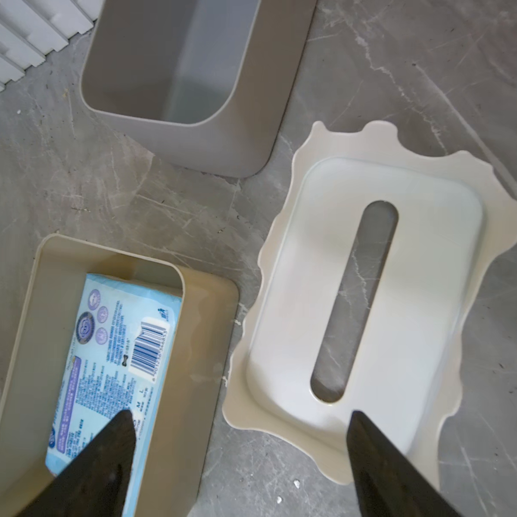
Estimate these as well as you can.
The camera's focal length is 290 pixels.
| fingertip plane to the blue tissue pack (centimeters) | 11.2 |
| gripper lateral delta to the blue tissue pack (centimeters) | left by 8.1 |
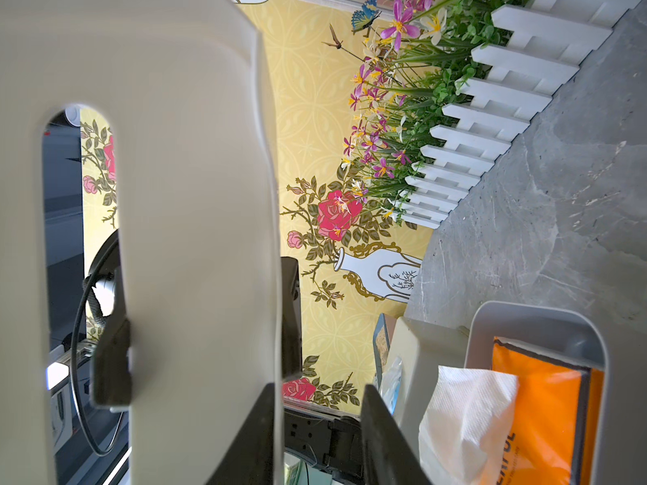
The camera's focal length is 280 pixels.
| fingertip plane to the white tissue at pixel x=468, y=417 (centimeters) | 6.0 |
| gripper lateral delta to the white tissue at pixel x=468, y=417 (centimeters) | right by 10.7 |
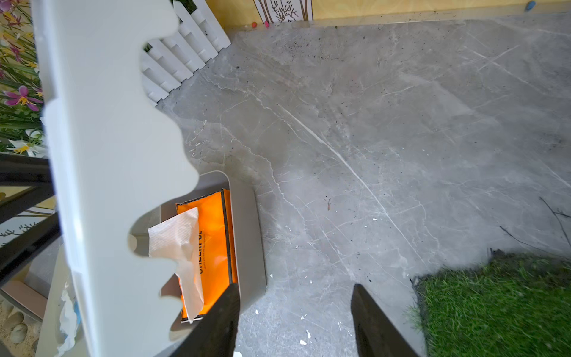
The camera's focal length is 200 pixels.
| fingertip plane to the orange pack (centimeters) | 13.4 |
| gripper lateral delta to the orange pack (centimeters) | left by 10.3 |
